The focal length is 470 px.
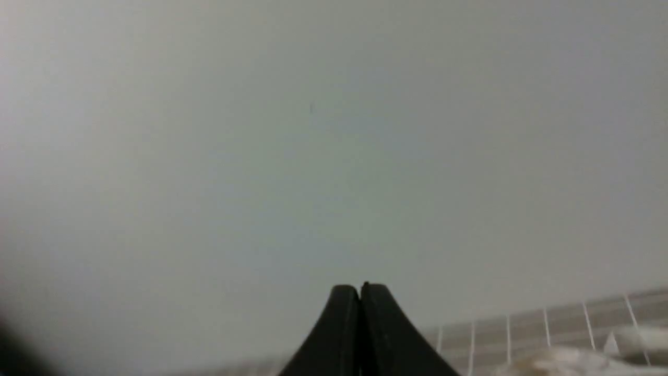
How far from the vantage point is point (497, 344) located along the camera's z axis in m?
0.522

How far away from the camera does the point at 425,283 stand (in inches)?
21.92

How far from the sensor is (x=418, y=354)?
8.0 cm

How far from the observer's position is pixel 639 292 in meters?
0.503

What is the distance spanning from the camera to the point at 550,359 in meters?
0.422

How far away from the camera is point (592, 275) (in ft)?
1.655

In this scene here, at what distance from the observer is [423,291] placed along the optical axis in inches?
22.17

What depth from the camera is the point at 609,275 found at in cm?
50.1

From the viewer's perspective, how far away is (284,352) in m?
0.681
